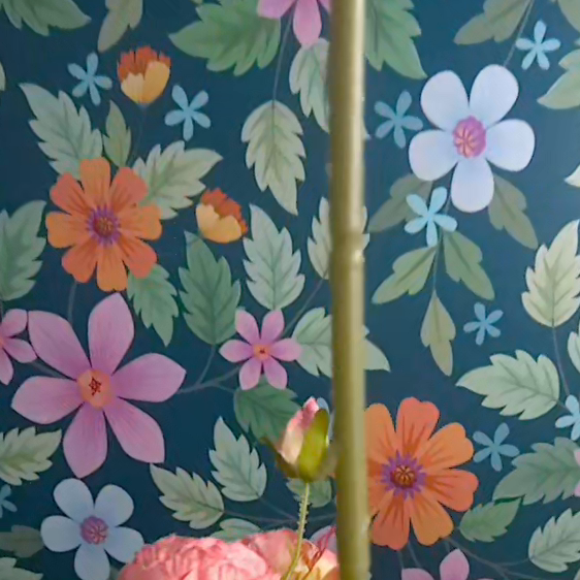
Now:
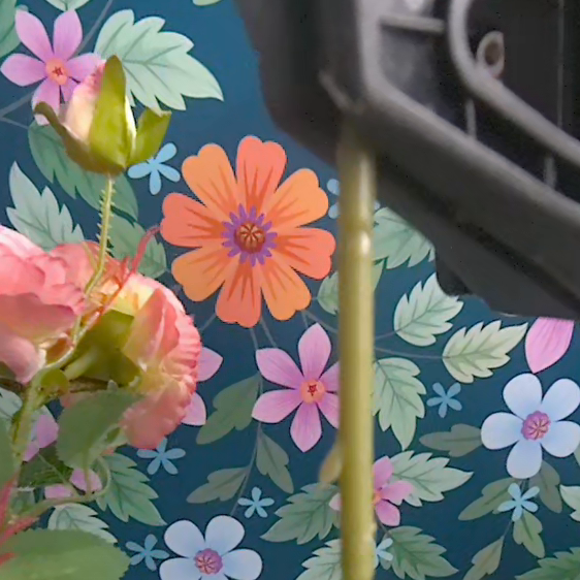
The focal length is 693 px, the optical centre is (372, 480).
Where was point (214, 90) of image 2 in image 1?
[383, 364]
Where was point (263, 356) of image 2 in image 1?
[408, 575]
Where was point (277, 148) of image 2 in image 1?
[431, 406]
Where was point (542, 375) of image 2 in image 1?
out of view
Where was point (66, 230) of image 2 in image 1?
[254, 468]
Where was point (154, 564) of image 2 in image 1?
out of view
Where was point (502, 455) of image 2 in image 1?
out of view
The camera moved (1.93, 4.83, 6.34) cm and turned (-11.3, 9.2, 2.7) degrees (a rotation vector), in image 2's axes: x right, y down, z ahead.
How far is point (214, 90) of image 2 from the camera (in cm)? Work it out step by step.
Same point in image 1: (383, 364)
Lens distortion: small, but non-square pixels can throw off triangulation
Depth ≈ 44.9 cm
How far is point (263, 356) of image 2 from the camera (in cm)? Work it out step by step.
Same point in image 1: (408, 575)
Lens distortion: small, but non-square pixels can throw off triangulation
Depth ≈ 53.2 cm
